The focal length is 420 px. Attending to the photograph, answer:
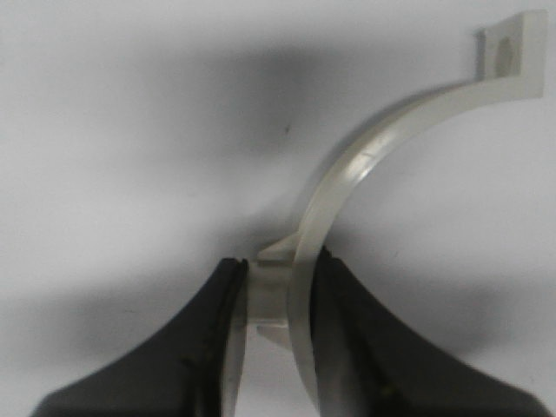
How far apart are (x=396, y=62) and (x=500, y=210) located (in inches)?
2.30

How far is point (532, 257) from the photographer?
141 mm

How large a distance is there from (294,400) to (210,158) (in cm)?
8.3

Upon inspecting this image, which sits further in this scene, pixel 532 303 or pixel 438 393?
pixel 532 303

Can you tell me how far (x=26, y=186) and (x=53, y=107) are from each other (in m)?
0.024

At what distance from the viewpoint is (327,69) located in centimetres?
12.4

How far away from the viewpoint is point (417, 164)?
0.132 m

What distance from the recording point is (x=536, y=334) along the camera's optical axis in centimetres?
14.5

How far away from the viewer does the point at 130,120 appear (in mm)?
121

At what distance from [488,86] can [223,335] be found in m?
0.092

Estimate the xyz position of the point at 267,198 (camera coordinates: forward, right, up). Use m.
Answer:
(0.129, -0.004, -0.003)

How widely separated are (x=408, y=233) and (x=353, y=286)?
4.1 cm

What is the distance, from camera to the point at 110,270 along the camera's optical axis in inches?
5.01

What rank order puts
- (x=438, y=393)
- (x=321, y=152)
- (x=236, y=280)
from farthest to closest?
(x=321, y=152), (x=236, y=280), (x=438, y=393)

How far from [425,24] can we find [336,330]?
90mm

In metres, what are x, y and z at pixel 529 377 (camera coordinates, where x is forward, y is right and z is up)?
(0.148, 0.086, -0.065)

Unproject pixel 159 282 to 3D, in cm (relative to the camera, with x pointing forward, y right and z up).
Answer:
(12.9, -3.6, -2.8)

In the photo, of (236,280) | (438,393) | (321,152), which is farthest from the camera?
(321,152)

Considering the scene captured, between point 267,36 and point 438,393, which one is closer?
point 438,393

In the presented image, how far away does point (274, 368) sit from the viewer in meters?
0.138

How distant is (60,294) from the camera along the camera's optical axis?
0.416 feet

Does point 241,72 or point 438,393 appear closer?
point 438,393

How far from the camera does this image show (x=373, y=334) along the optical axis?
3.09 inches
